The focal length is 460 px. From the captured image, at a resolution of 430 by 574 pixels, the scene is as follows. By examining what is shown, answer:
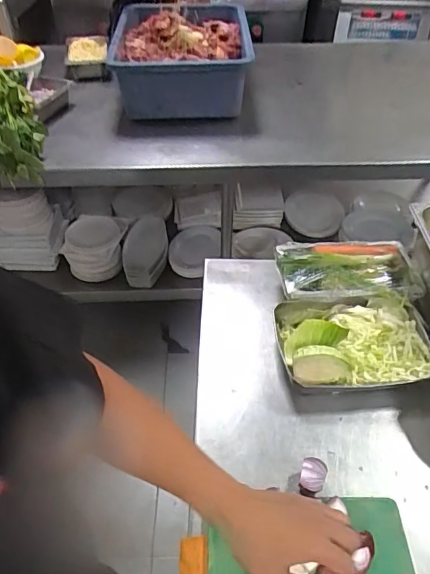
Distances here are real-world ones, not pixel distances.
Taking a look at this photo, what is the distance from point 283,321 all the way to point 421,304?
0.843 feet

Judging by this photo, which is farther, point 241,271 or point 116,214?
point 116,214

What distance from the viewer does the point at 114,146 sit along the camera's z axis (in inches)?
56.68

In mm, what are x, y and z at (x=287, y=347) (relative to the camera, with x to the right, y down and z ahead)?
(126, 107, 794)

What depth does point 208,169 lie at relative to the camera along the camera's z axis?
52.86 inches

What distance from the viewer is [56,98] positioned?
63.60 inches

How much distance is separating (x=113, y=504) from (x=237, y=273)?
2.965 ft

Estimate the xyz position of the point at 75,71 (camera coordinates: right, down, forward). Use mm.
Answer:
(-493, -746, 1785)

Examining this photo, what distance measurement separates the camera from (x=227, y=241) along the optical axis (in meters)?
1.73

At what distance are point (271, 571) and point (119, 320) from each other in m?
1.69

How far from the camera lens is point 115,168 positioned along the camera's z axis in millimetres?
1364

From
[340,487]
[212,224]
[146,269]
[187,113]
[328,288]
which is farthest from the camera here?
[212,224]

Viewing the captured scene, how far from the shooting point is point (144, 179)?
1.39m

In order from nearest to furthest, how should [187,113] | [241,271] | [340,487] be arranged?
[340,487] → [241,271] → [187,113]

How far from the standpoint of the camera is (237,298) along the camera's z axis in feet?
3.06

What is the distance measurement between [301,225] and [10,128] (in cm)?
111.4

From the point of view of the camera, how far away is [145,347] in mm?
2056

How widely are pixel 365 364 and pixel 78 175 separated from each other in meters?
0.98

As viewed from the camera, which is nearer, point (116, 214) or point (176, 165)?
point (176, 165)

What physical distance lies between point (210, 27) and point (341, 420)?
1.48 m

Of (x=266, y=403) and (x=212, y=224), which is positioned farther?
(x=212, y=224)

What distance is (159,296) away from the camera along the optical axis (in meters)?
1.72

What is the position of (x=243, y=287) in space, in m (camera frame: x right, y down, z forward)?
(0.057, 0.005, 0.954)
